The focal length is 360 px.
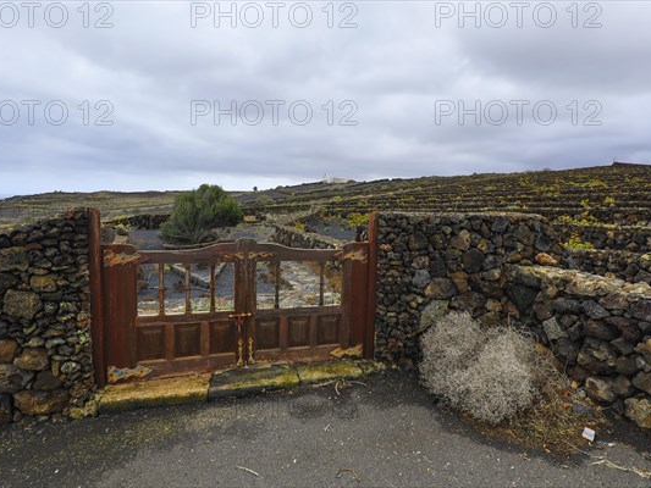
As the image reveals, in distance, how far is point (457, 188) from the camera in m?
23.1

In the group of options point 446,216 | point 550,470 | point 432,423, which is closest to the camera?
point 550,470

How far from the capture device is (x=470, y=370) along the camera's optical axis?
13.3ft

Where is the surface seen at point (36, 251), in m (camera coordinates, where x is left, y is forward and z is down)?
(2.90, 3.51, 0.08)

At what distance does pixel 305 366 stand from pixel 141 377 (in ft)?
6.62

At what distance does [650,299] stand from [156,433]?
4.99m

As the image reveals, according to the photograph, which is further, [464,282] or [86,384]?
[464,282]

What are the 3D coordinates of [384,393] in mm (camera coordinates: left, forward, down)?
(-707, 4437, 1818)

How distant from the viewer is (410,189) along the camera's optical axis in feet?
84.5

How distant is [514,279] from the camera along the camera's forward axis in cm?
483

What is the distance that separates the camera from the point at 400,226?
192 inches

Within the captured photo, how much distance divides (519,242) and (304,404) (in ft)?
11.4

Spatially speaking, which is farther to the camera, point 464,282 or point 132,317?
point 464,282

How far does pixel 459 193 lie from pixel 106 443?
65.0 ft

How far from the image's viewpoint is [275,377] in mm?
4454

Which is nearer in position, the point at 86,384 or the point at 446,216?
the point at 86,384

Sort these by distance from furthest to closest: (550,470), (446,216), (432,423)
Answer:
1. (446,216)
2. (432,423)
3. (550,470)

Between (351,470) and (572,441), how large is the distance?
216cm

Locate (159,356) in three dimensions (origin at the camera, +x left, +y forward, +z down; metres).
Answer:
(2.02, 4.31, 1.37)

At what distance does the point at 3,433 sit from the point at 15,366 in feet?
2.17

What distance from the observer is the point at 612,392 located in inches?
152

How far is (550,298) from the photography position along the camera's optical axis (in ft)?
14.5

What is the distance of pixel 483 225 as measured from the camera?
4863mm
